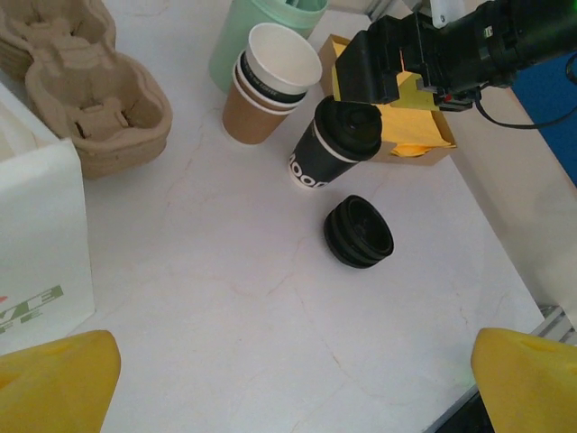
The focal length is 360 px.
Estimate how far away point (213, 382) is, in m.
0.337
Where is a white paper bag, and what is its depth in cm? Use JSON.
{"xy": [47, 299], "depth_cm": 20.3}
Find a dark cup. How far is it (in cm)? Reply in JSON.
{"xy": [341, 137], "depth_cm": 39.1}
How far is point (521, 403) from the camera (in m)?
0.076
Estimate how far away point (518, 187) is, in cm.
67.0
